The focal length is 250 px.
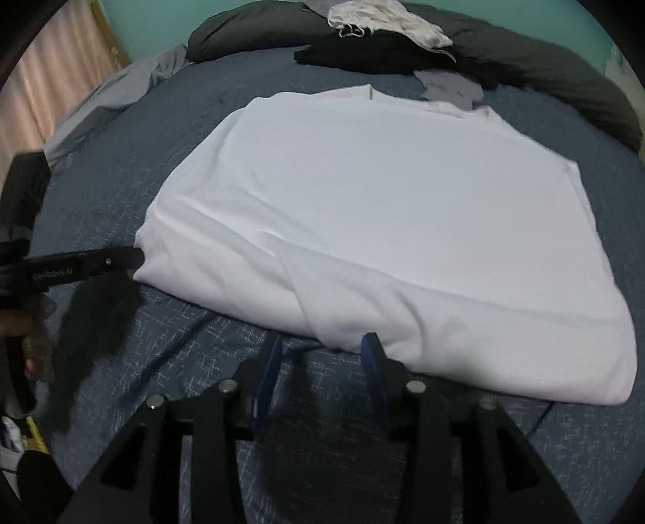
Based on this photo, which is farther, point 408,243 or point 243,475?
point 408,243

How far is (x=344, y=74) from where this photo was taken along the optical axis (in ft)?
1.226

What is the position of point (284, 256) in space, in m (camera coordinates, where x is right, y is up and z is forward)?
(-0.023, 0.013, 0.156)

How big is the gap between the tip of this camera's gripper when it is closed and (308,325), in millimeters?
16

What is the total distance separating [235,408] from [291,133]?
0.264 metres

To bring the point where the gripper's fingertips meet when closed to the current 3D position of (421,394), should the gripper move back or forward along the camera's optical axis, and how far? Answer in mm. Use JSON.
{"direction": "back", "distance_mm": 63}

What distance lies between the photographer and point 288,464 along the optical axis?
10.6 cm

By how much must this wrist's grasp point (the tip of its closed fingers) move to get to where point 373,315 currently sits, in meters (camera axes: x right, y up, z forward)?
(0.027, 0.015, 0.003)

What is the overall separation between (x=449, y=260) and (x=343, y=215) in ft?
0.271

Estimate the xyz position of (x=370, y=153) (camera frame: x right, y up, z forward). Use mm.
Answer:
(47, 116, 212)

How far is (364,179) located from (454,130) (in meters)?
0.159

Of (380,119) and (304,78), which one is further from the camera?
(304,78)

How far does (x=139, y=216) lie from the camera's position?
0.228m

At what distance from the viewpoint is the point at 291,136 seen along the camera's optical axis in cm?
23.7

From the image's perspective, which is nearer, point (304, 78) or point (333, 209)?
point (333, 209)

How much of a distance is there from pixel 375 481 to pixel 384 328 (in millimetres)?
88

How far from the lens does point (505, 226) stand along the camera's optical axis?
161 millimetres

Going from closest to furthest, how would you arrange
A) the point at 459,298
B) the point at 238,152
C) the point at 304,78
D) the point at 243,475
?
the point at 243,475
the point at 459,298
the point at 238,152
the point at 304,78

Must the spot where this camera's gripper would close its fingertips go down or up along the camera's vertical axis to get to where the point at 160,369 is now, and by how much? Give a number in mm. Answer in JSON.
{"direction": "down", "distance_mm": 28}

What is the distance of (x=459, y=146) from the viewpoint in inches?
8.32

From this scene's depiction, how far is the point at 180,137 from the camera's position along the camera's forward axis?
1.023 feet

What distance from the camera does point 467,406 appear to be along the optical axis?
0.205 ft

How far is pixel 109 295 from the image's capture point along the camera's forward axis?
0.579ft

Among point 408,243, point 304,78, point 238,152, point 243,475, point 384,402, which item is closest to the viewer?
point 384,402

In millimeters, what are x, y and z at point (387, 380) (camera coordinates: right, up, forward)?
(23, -36, 78)

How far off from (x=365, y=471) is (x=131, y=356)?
0.596ft

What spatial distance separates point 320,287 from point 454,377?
0.310 ft
